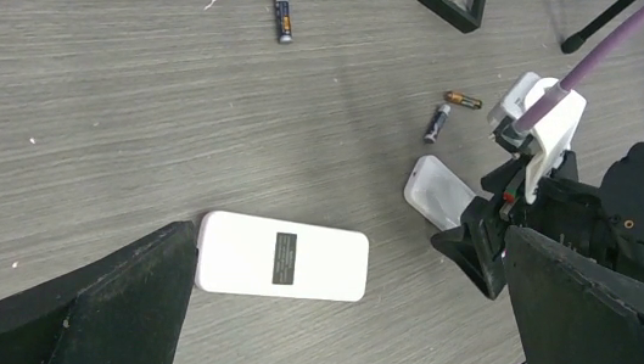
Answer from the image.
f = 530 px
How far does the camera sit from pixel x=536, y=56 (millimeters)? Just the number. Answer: 584
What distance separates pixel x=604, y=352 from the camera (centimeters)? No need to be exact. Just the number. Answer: 9
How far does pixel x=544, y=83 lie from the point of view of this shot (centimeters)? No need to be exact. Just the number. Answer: 33
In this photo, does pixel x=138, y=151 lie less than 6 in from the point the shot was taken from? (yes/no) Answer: No.
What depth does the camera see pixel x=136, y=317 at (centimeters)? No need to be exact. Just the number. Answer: 11
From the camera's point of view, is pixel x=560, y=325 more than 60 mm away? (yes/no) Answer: Yes.
